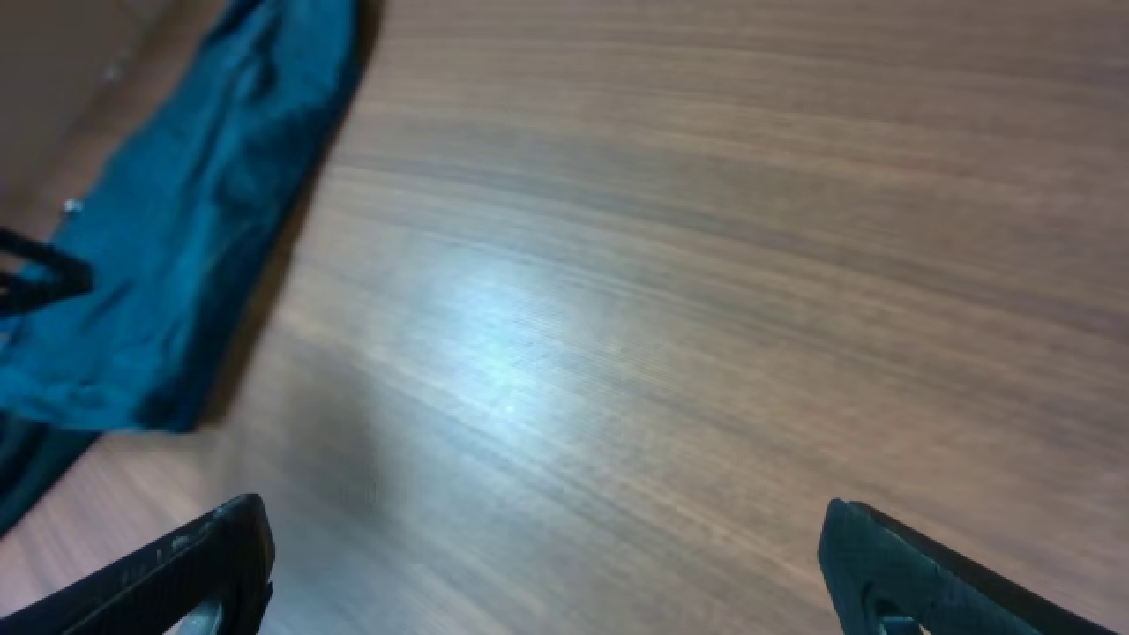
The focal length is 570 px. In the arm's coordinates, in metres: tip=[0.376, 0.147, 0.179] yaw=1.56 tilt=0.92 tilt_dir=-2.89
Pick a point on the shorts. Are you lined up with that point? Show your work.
Shorts: pixel (194, 230)
Spot straight below the gripper: (697, 566)
Error right in the picture ≈ -0.338 m
Error up in the picture ≈ 0.227 m
Picture right, in the arm's axes = (cos(yaw), sin(yaw)) = (cos(1.56), sin(1.56)) = (0.011, 1.000)
Picture up, in the arm's axes = (-sin(yaw), cos(yaw)) = (-1.000, 0.011)
Move = error right * picture right + error up * picture up = -0.338 * (0.011, 1.000) + 0.227 * (-1.000, 0.011) = (-0.231, -0.336) m
New position = tip + move = (0.376, 0.147) + (-0.231, -0.336) = (0.145, -0.189) m
Length of the move = sqrt((-0.231)^2 + (-0.336)^2) = 0.408 m
Lined up (within 0.02 m)? 0.408 >= 0.02, so no
